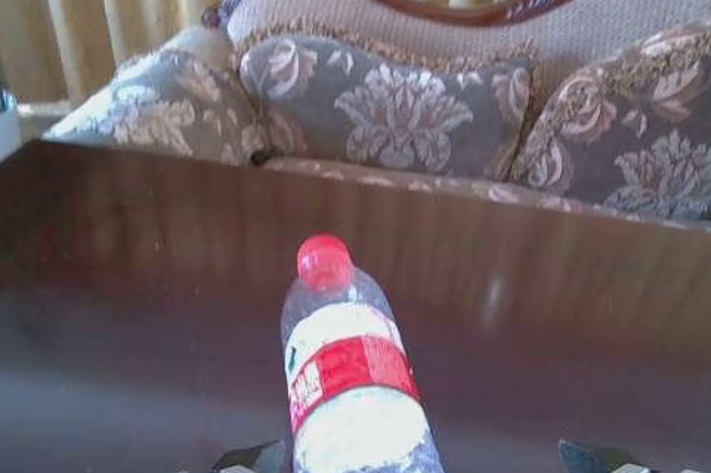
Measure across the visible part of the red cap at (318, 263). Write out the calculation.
Physical span ≈ 3.1 cm
Opposite edges: (297, 263), (351, 263)
Span in pixels = 351 - 297 = 54 px
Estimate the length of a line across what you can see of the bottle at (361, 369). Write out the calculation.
Physical span ≈ 5.5 cm
Opposite edges: (286, 376), (408, 365)
Span in pixels = sqrt((408 - 286)^2 + (376 - 365)^2) = 122 px
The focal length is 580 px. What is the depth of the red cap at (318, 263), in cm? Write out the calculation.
Distance from the camera = focal length * physical span / span in pixels = 580 * 3.1 / 54 = 33.3 cm
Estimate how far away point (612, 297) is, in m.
0.41
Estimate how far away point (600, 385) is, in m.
0.35
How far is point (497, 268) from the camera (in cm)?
42.7
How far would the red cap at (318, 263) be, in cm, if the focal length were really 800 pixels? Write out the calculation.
Distance from the camera = focal length * physical span / span in pixels = 800 * 3.1 / 54 = 45.9 cm
